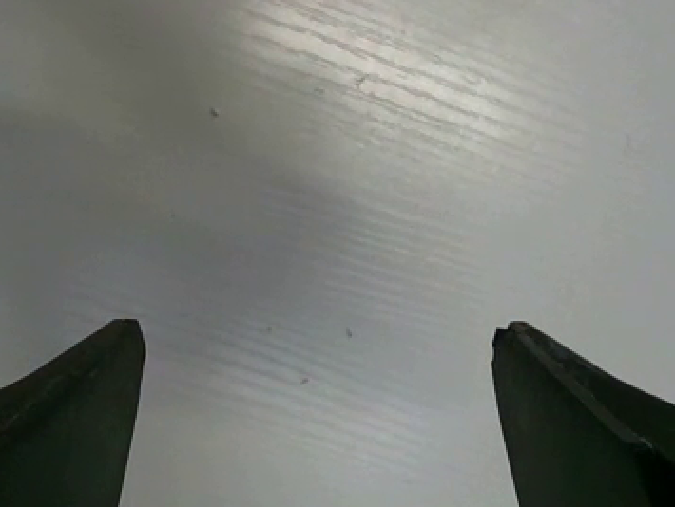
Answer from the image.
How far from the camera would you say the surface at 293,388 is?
About 230 mm

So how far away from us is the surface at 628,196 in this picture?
About 230 mm

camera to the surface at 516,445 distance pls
About 137 mm

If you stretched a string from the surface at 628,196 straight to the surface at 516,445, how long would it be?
About 121 mm

